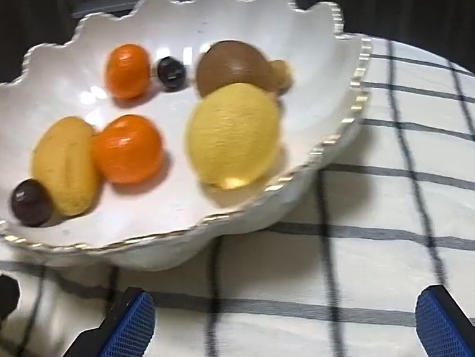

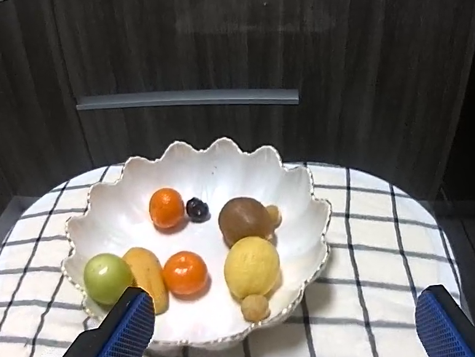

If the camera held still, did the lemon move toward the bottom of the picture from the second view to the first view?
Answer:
No.
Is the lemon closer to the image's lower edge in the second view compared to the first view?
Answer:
Yes.
